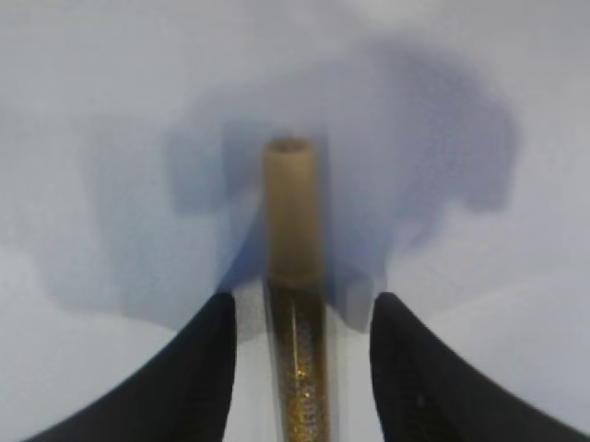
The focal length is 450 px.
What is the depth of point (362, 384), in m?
0.134
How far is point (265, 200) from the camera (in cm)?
10.6
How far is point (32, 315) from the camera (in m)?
0.115
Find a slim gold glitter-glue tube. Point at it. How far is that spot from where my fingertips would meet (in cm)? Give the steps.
Where the fingertips would meet: pixel (303, 326), depth ≈ 12.0 cm
Slim gold glitter-glue tube: pixel (296, 299), depth ≈ 11.2 cm
Forward = object depth − fingertip depth = 11.2 − 12.0 = -0.8 cm
Right of the fingertips ≈ -0.2 cm
Down from the fingertips ≈ -0.9 cm
Distance = √(forward² + right² + down²) = √((-0.8)² + (-0.2)² + (-0.9)²) = 1.2 cm
